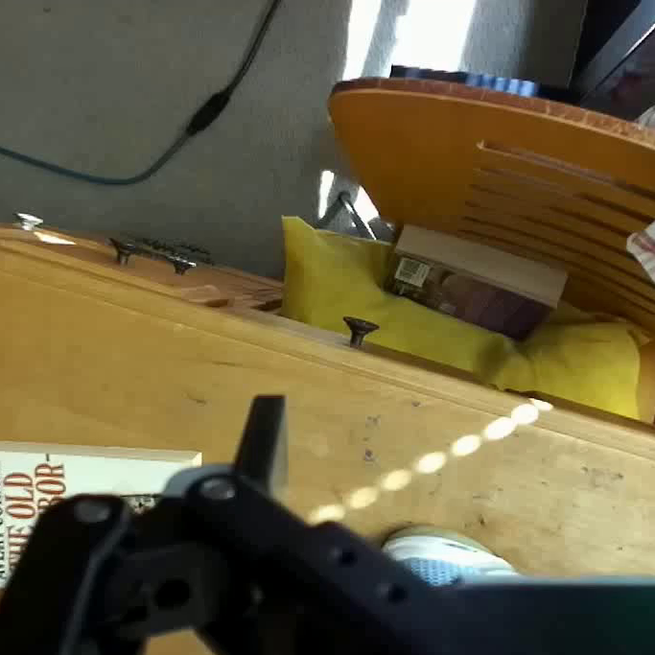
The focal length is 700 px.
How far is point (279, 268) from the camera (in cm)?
123.3
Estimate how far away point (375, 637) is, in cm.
7.8
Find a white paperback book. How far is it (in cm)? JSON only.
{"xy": [12, 478], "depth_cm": 50.7}
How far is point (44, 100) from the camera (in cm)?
126.9
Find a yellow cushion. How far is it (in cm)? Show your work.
Location: (571, 362)
Endpoints: (286, 264), (637, 380)
Size in the image = √((637 − 286)² + (380 − 264)²) = 370 px
Real size ≈ 37.3 cm
Depth = focal length × real size / size in the image = 700 × 37.3 / 370 = 70.6 cm
